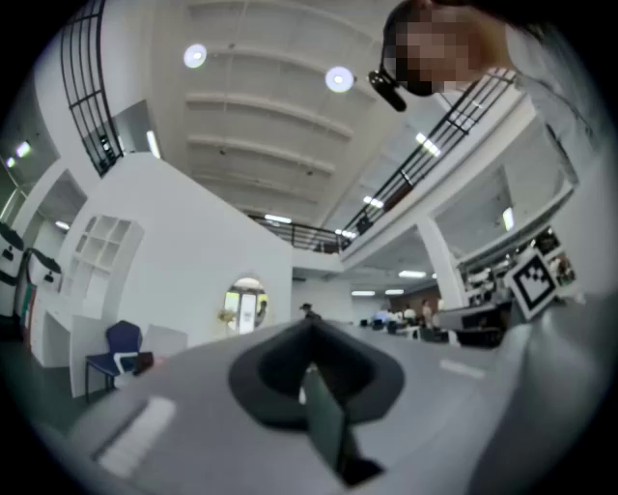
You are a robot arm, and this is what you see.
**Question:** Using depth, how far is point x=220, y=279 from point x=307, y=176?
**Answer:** 4.81 metres.

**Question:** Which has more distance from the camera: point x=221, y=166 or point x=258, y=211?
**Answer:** Point x=258, y=211.

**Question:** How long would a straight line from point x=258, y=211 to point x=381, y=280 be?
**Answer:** 5.83 metres.

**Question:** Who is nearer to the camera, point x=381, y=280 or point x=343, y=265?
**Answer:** Point x=343, y=265.

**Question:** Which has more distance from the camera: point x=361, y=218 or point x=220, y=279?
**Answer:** Point x=361, y=218.

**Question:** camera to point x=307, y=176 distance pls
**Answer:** 5.02 metres.

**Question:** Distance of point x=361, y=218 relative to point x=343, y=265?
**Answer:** 1.34 metres.

